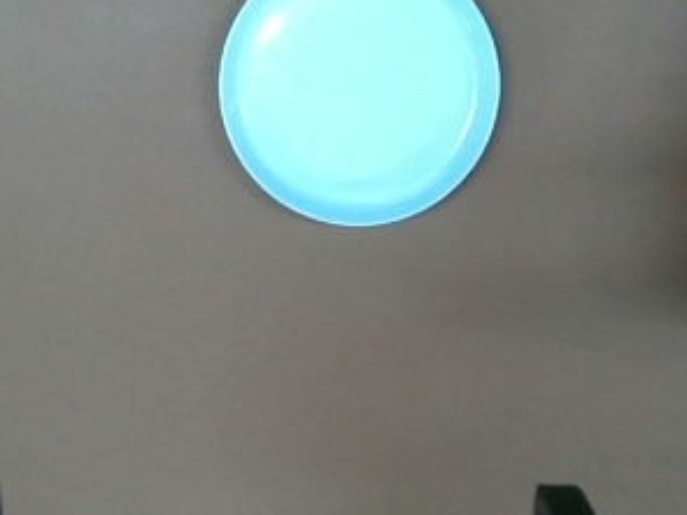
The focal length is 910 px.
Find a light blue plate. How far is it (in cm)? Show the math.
Position in the image: (359, 85)
Edges: (220, 85), (499, 85)
Apparent span = 499 - 220 = 279 px
True span ≈ 18.6 cm
Distance = focal length * true span / apparent span = 910 * 18.6 / 279 = 60.7 cm
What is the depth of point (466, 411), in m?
0.649
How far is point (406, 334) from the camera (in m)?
0.642
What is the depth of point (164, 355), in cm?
65.1
